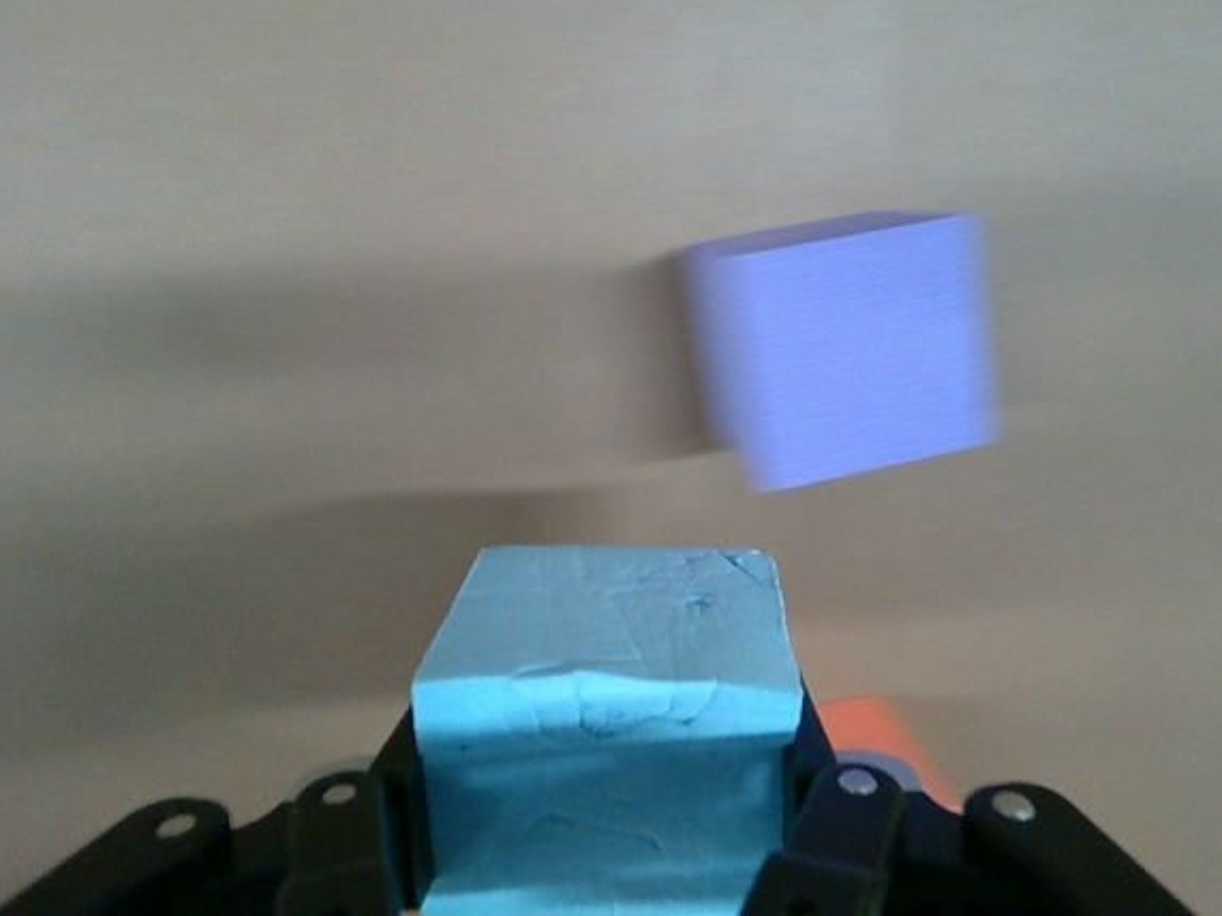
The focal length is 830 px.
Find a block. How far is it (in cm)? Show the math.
Location: (611, 692)
Opposite edges: (416, 730), (795, 730)
Size in pixels = 795 - 416 = 379 px
Actual size ~ 5.9 cm
Depth = focal length * actual size / size in pixels = 830 * 5.9 / 379 = 12.9 cm
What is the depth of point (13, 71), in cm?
21.6
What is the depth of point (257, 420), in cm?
24.6
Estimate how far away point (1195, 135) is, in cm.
26.3
